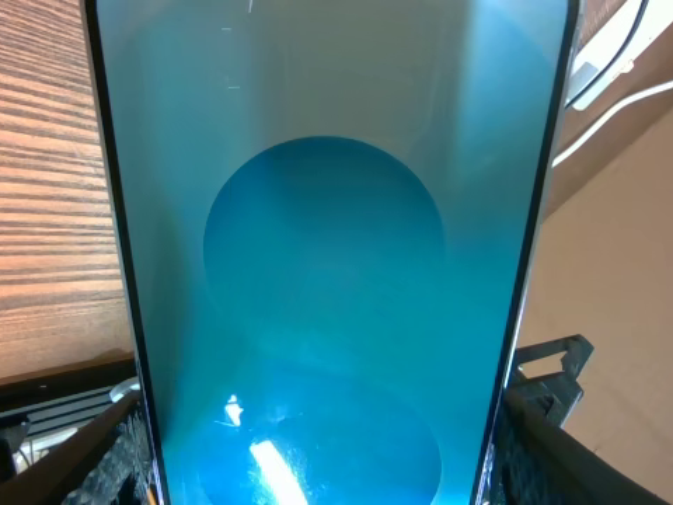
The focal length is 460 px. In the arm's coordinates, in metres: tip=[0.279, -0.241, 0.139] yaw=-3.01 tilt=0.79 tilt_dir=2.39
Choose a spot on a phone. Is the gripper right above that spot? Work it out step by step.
Phone: pixel (328, 128)
Going straight down, the gripper lands at: (314, 414)
Offset right in the image ≈ 0.020 m
Offset up in the image ≈ 0.049 m
Image right, in the arm's axes = (cos(yaw), sin(yaw)) = (cos(-3.01), sin(-3.01)) = (-0.991, -0.131)
Image up, in the arm's axes = (-sin(yaw), cos(yaw)) = (0.131, -0.991)
Move = offset right × image right + offset up × image up = 0.020 × (-0.991, -0.131) + 0.049 × (0.131, -0.991) = (-0.013, -0.051) m
Goal = tip + move = (0.279, -0.241) + (-0.013, -0.051) = (0.266, -0.292) m
Distance to move = √((-0.013)² + (-0.051)²) = 0.053 m
Lined up (within 0.02 m)? 0.053 ≥ 0.02, so no
